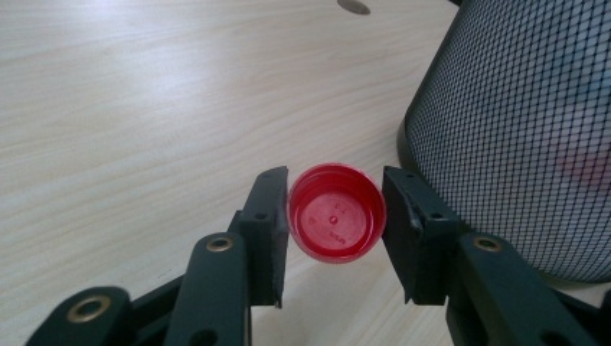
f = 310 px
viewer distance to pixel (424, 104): 22.0 cm
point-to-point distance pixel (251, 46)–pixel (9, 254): 23.7 cm
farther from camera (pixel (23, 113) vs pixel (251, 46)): Pixel (251, 46)
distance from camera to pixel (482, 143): 17.5 cm
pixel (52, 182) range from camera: 16.4 cm
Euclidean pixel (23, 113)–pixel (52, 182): 5.9 cm
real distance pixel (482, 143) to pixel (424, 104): 5.7 cm
